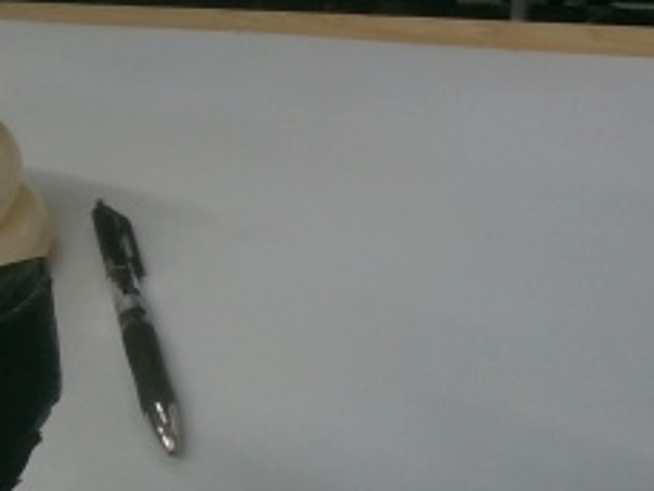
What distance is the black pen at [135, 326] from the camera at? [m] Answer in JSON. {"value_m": 0.219}
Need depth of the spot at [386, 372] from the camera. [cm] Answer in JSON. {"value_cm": 20.5}
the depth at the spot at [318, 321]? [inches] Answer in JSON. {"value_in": 8.9}
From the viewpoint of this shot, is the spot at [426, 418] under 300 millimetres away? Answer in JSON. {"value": true}
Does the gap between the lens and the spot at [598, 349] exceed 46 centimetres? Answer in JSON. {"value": false}
